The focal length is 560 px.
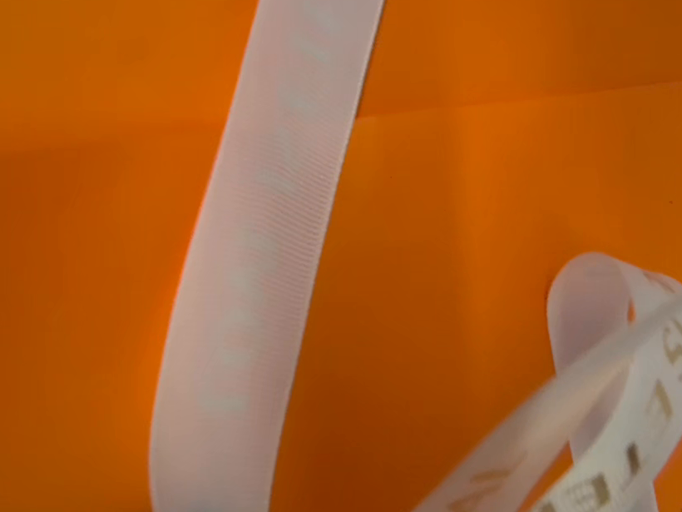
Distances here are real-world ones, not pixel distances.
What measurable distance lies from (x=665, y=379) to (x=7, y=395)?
10.2 centimetres

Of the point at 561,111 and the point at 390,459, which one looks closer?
the point at 390,459

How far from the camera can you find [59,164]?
9.7cm

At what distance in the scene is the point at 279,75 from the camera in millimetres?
111

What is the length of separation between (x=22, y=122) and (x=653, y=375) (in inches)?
4.23

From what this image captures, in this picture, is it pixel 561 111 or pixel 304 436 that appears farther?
pixel 561 111

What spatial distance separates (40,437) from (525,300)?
9.4 centimetres

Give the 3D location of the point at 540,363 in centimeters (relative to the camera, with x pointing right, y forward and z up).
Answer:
(4.8, 12.7, -2.4)

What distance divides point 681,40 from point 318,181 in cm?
12.4

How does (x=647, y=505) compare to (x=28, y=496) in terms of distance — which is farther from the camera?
(x=647, y=505)

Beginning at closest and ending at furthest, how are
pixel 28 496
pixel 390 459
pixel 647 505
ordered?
pixel 28 496
pixel 390 459
pixel 647 505

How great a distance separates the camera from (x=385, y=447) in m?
0.114

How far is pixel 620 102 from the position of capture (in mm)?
143

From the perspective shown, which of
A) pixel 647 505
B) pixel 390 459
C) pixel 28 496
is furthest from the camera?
pixel 647 505

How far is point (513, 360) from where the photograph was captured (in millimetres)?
125

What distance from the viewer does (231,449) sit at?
0.333 feet

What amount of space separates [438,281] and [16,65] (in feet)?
0.269

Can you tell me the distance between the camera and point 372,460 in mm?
113

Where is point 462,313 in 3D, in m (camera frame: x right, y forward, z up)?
(0.028, 0.123, -0.012)

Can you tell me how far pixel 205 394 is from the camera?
101mm

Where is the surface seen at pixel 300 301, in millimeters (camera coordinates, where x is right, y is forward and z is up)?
(-6, 109, -8)

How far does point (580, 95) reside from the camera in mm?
140

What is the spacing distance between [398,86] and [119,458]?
0.083m
